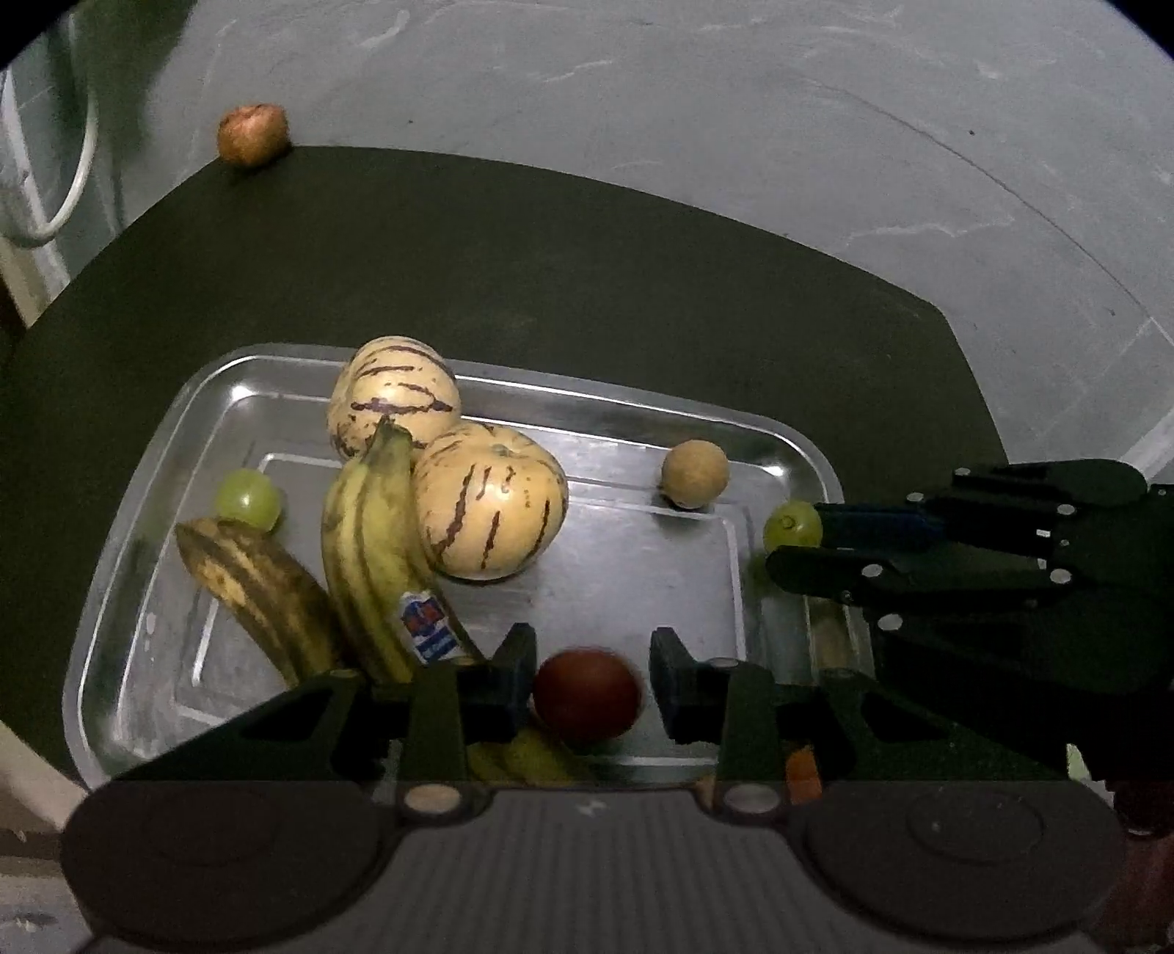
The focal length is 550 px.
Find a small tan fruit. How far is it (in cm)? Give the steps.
Location: (696, 473)
Edges: (688, 511), (701, 439)
Span in pixels = sqrt((701 - 688)^2 + (511 - 439)^2) = 73 px
Real span ≈ 2.9 cm
Depth = focal length * real span / span in pixels = 550 * 2.9 / 73 = 21.8 cm
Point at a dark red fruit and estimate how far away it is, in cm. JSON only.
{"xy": [587, 692], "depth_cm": 13.2}
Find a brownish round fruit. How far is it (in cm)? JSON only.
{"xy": [250, 133], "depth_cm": 28.7}
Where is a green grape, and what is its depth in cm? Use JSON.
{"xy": [246, 499], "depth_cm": 16.4}
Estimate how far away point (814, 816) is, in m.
0.054
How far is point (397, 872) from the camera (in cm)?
4.5
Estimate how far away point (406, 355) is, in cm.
17.6
